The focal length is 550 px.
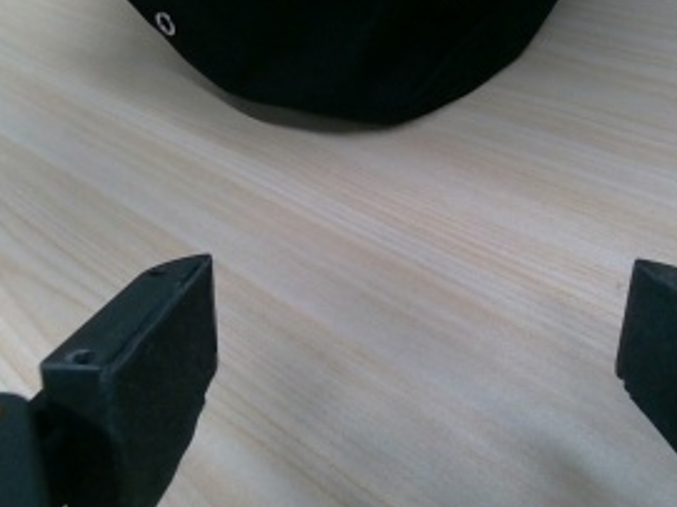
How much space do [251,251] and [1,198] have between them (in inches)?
3.89

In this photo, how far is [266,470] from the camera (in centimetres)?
12.1

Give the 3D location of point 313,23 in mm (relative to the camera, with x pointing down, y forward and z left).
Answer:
(-74, 174, 8)

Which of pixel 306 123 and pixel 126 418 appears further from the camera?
pixel 306 123

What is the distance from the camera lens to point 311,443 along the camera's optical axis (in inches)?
4.88

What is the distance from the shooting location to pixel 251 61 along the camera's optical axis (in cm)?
18.8

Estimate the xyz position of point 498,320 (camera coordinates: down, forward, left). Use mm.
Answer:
(17, 137, -41)

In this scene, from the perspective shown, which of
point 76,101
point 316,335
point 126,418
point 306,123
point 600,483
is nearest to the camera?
point 126,418

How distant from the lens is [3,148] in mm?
213

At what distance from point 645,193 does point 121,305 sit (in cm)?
14.8

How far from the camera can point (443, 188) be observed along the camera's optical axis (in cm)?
16.9

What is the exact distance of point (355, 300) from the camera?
147mm

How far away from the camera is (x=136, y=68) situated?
23.8 centimetres

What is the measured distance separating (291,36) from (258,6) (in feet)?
0.044

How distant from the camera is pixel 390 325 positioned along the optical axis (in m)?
0.140

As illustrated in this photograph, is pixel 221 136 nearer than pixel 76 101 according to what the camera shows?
Yes

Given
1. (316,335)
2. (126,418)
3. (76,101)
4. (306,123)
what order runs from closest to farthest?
(126,418), (316,335), (306,123), (76,101)

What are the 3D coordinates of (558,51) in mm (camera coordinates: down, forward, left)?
(-81, 210, -88)

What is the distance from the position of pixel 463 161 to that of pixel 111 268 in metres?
0.115

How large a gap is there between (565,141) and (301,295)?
0.336ft

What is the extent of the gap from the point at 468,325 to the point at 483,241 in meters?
0.029

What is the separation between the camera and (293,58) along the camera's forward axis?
7.20 inches

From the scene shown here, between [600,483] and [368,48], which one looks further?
[368,48]
